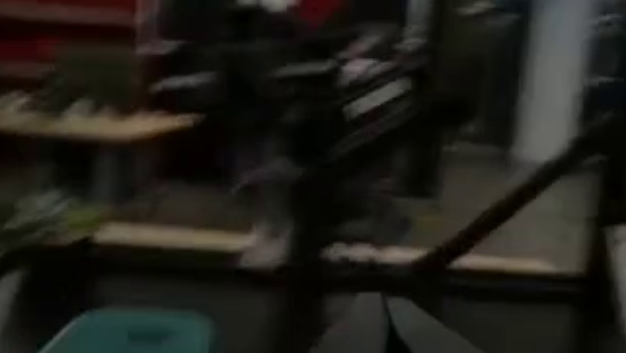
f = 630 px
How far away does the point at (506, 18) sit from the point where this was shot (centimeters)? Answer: 418.6 centimeters
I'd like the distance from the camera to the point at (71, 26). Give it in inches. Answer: 142.3 inches
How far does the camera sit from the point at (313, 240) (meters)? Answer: 0.783 meters
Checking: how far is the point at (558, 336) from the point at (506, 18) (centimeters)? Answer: 384.5 centimeters
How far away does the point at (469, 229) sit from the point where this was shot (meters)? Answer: 0.772 meters
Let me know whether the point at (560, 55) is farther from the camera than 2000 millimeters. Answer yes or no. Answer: Yes
